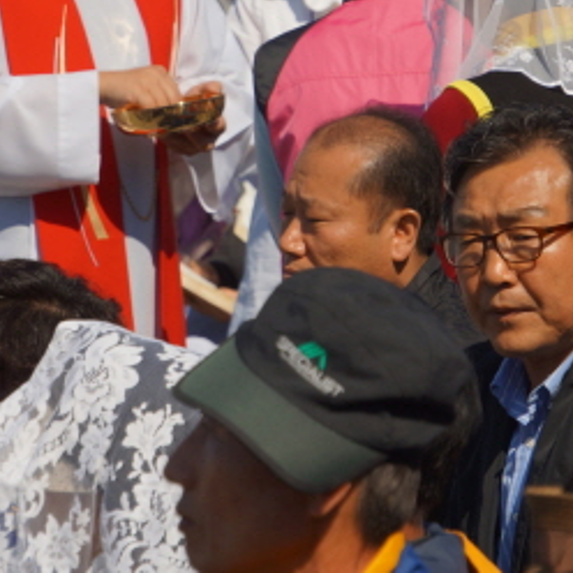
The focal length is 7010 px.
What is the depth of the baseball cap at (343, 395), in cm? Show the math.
Opposite edges: (259, 458), (423, 301)
Actual size ≈ 18.8 cm
Size in the image = √((423 − 259)² + (458 − 301)²) = 227 px
Distance = focal length × actual size ÷ size in the image = 7010 × 18.8 ÷ 227 = 580.6 cm
